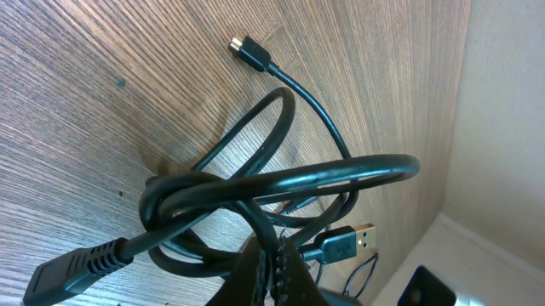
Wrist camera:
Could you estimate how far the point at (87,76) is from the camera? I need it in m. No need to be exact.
0.13 metres
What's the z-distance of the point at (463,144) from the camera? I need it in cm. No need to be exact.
60 centimetres
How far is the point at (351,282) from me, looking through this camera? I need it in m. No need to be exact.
0.60 metres
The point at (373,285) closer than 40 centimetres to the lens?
no
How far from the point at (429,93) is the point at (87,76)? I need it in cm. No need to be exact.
43 centimetres
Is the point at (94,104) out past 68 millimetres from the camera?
yes
